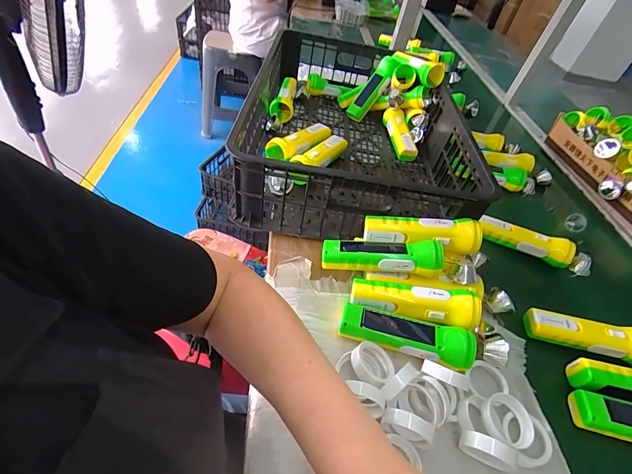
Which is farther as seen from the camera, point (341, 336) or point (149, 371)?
point (341, 336)

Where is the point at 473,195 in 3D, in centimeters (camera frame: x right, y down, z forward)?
(20.8, -5.5, 44.1)

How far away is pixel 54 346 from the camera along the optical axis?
0.165 m

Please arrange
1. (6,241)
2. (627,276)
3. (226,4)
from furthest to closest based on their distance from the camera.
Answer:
(226,4) → (627,276) → (6,241)

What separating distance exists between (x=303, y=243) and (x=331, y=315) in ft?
0.434

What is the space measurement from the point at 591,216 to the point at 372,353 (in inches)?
23.46

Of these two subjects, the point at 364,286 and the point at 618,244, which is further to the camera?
the point at 618,244

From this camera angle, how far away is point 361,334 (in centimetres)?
40.6

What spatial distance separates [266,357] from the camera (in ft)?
0.863

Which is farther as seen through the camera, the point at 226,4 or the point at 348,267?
the point at 226,4

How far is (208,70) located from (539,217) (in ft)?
3.972

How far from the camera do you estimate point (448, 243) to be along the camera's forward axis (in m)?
0.459

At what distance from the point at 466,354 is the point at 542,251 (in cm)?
26.0

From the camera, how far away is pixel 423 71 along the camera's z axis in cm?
61.7

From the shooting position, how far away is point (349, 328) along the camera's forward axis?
0.408m

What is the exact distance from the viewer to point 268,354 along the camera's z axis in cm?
26.3

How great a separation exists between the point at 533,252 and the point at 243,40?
1101 mm

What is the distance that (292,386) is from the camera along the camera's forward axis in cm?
24.5

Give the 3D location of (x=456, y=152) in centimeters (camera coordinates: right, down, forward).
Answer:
(24.6, -14.8, 58.5)

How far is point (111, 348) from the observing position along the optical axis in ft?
0.621

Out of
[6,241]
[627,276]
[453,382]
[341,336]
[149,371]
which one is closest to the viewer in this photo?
[6,241]

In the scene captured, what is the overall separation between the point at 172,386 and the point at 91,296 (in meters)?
0.074

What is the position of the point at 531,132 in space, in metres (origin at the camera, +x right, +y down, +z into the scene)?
(0.530, -0.258, 0.820)
